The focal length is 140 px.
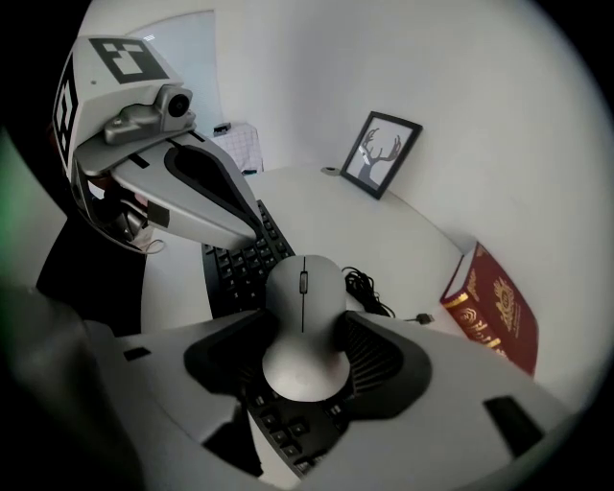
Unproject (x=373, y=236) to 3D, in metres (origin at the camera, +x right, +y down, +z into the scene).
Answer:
(0.121, -0.011, 0.253)

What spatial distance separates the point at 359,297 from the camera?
17.1 cm

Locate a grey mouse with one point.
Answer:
(303, 322)

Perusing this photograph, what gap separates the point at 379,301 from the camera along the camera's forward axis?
6.35 inches

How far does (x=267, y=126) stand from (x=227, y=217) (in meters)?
1.272

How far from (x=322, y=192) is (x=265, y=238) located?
0.198 metres

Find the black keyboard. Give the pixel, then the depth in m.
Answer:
(238, 267), 0.183 m

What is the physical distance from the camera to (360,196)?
339 millimetres

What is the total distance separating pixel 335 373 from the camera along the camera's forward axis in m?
0.076

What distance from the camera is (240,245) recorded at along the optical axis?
0.099m

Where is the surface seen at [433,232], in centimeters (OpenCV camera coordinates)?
(28.5, -2.3, 26.9)

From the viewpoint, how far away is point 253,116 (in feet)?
3.626

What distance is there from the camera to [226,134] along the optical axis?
1096mm

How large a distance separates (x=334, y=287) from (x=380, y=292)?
126 millimetres

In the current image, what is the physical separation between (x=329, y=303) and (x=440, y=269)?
0.839 feet

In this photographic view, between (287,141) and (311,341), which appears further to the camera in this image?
(287,141)

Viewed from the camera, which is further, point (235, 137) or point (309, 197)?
point (235, 137)

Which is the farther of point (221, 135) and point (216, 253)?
point (221, 135)

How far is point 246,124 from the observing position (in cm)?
136.1
